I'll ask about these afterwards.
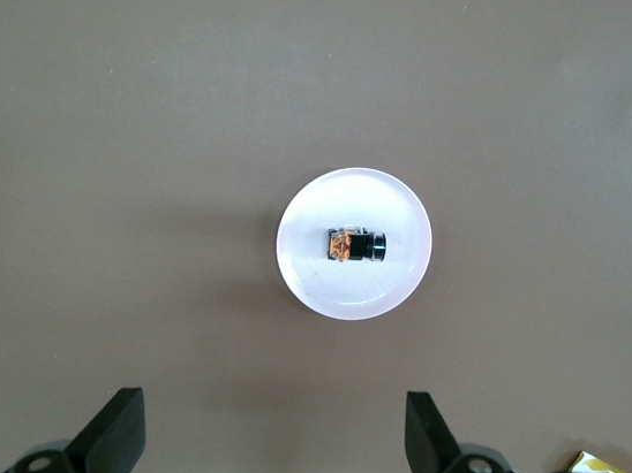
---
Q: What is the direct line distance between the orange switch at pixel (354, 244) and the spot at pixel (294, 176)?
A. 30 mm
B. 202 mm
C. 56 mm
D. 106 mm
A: D. 106 mm
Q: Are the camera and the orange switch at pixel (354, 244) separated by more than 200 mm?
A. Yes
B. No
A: A. Yes
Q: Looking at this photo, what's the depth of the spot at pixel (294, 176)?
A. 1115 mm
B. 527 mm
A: B. 527 mm
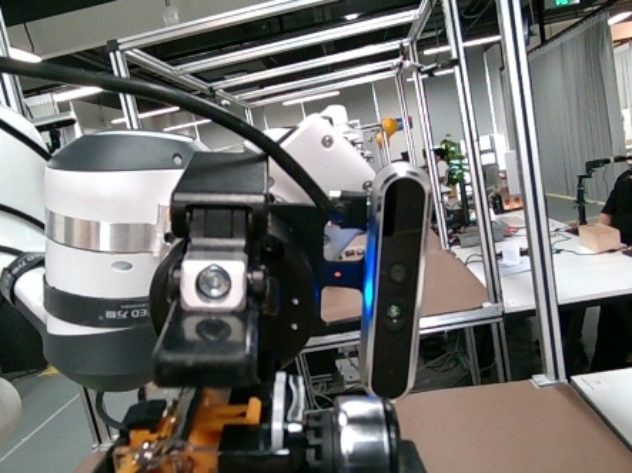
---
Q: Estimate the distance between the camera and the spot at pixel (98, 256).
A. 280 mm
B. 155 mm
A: A. 280 mm
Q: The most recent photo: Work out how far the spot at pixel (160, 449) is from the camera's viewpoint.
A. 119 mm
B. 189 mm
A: A. 119 mm
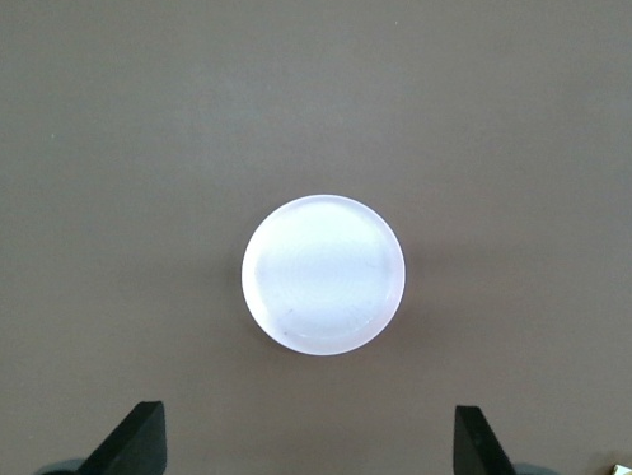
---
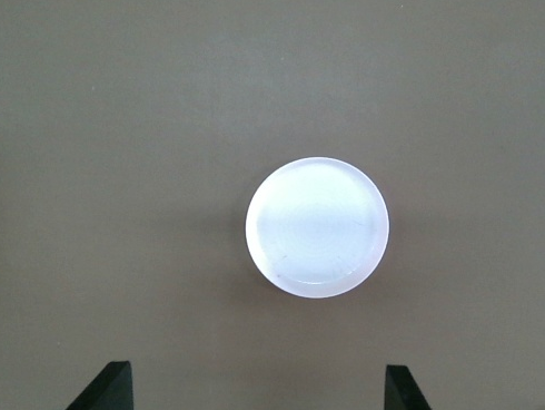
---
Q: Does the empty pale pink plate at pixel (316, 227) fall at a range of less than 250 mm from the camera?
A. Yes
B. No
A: B. No
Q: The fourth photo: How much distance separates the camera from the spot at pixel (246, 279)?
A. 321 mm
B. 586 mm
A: B. 586 mm
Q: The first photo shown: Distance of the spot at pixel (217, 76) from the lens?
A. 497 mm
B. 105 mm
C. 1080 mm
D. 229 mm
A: A. 497 mm
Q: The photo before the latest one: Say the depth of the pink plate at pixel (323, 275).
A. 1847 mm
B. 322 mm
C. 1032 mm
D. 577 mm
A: D. 577 mm
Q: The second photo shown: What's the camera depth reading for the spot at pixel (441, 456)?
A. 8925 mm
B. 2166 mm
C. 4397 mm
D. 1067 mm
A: D. 1067 mm
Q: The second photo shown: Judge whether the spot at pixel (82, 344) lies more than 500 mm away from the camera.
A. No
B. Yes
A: A. No
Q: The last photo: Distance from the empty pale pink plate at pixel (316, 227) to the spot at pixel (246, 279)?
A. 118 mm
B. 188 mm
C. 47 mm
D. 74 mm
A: A. 118 mm
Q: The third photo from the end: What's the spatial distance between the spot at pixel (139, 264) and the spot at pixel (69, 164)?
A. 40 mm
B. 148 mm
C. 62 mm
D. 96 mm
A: C. 62 mm
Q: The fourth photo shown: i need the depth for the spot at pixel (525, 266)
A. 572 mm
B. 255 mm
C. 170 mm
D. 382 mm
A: A. 572 mm
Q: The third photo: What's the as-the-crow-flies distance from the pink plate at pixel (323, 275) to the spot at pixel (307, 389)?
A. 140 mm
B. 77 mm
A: A. 140 mm
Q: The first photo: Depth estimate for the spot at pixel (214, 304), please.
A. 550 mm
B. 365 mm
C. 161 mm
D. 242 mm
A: A. 550 mm
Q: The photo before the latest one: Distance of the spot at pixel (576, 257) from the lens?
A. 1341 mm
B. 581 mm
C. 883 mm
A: B. 581 mm
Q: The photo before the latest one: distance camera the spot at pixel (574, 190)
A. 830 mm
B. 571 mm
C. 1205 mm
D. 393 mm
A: B. 571 mm
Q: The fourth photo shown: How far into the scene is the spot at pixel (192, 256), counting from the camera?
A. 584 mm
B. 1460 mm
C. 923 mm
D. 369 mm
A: A. 584 mm
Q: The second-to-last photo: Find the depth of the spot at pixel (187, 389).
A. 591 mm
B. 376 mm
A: A. 591 mm
